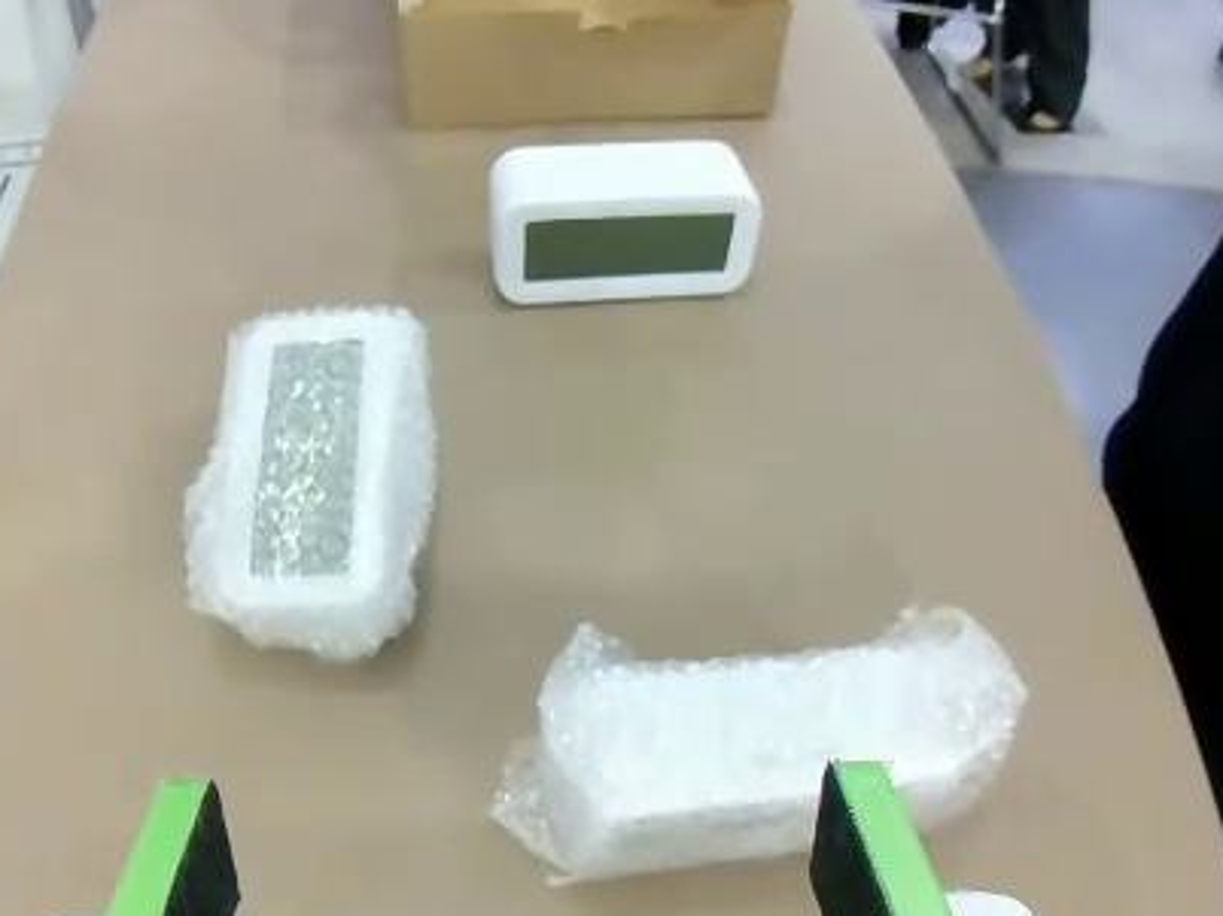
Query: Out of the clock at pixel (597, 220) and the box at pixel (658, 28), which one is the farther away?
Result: That's the box.
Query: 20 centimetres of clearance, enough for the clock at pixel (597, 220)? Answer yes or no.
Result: Yes.
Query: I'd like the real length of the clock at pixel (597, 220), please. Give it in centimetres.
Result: My estimate is 13.7 centimetres.
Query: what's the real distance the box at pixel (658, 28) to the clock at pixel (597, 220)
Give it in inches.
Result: My estimate is 7.0 inches.
